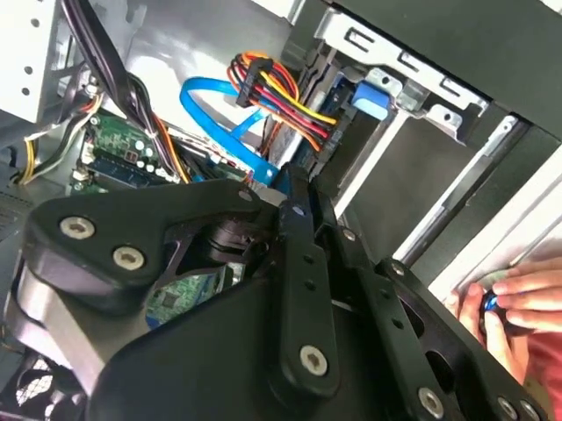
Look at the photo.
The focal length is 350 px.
point (183, 211) observed depth (millimetres): 90
depth to point (546, 225) (millimetres): 387
distance camera to point (387, 294) (millimetres): 92
more distant: point (501, 92) or point (409, 406): point (501, 92)
camera depth of point (68, 329) (millimetres): 64
depth at point (145, 248) (millimetres): 73
